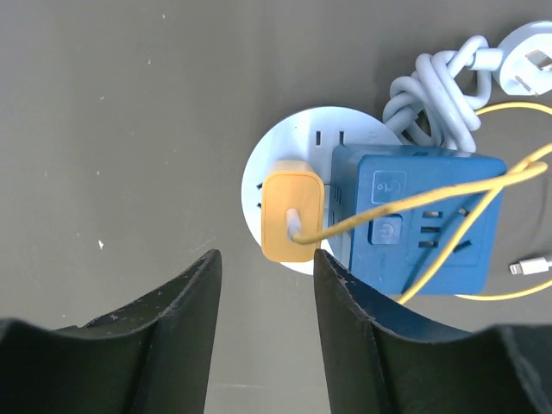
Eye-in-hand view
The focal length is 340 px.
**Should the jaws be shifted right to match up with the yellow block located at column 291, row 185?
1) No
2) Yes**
2)

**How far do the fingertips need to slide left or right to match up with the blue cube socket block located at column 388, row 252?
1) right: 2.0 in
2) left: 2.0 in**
1)

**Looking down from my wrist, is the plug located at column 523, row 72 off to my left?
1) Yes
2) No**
2)

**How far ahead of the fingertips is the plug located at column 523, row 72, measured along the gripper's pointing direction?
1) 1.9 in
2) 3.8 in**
2)

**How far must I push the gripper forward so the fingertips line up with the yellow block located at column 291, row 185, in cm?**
2.3 cm

